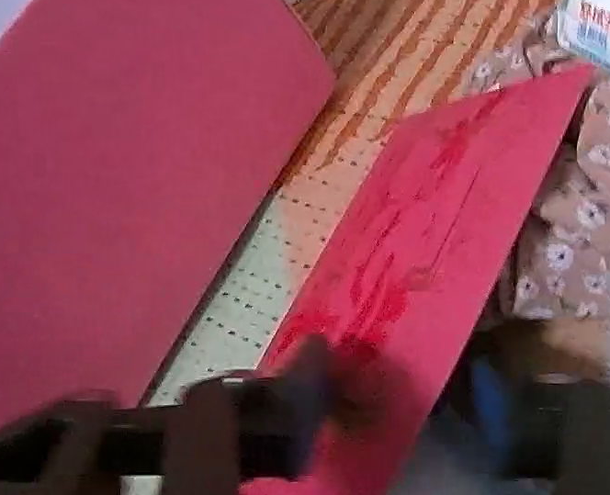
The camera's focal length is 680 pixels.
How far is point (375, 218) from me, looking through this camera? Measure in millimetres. Around 186 millimetres.
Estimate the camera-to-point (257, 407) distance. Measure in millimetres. Around 94 millimetres.
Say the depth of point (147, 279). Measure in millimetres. Around 219 millimetres.
